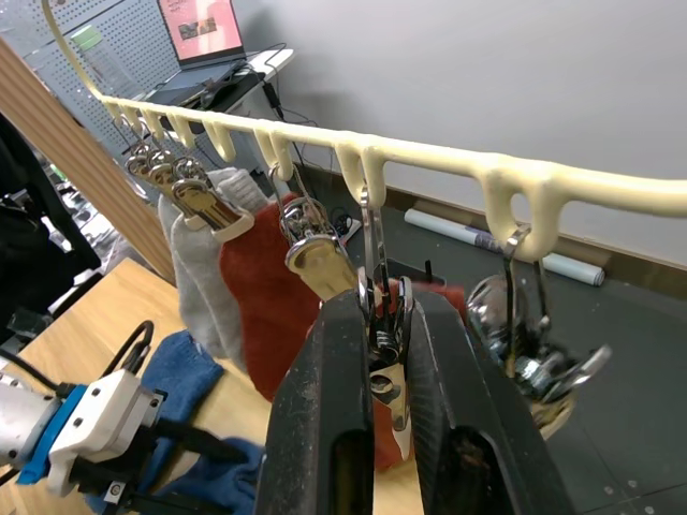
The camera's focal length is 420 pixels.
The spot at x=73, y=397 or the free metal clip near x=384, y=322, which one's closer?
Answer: The free metal clip near x=384, y=322
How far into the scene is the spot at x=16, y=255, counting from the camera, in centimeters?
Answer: 110.6 cm
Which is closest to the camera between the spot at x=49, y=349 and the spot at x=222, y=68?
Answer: The spot at x=49, y=349
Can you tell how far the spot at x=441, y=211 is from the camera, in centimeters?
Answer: 137.7 cm
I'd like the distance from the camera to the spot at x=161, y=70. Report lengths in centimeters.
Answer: 146.1 cm
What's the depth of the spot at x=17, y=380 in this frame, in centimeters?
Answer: 29.4 cm
